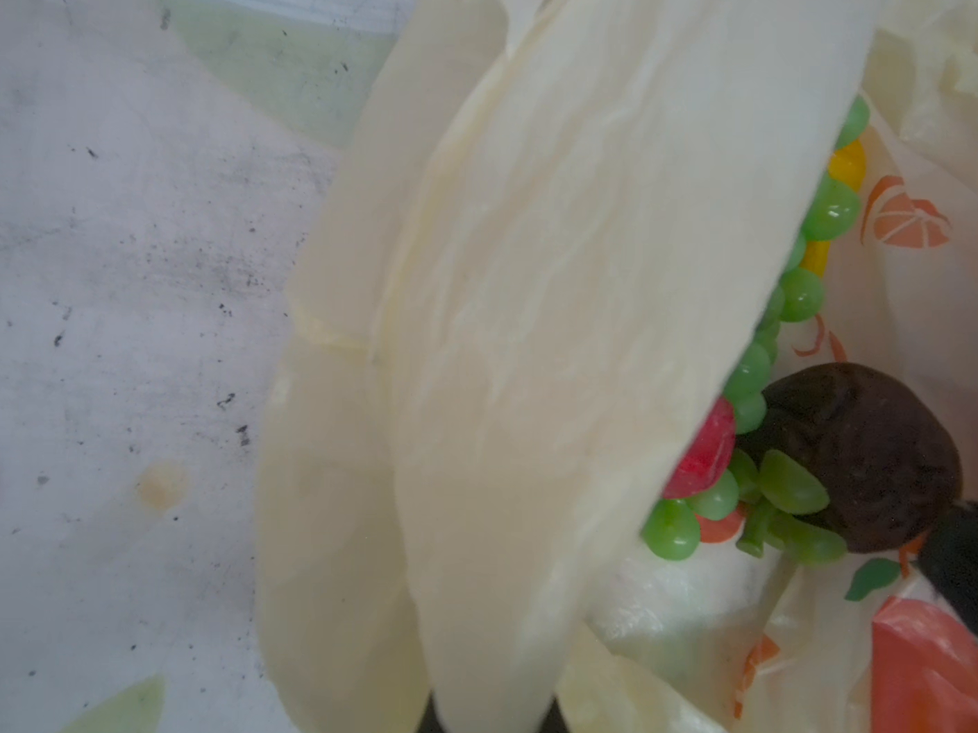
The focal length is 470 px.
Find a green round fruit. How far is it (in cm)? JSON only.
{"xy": [799, 283], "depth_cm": 15.3}
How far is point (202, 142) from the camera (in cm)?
15.7
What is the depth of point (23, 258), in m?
0.135
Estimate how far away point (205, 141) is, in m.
0.157
